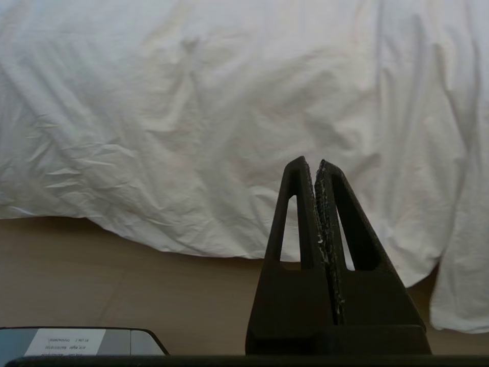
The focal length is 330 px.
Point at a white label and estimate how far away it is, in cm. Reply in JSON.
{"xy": [55, 342], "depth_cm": 45.7}
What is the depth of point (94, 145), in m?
0.51
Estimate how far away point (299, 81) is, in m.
0.44
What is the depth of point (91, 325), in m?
0.73
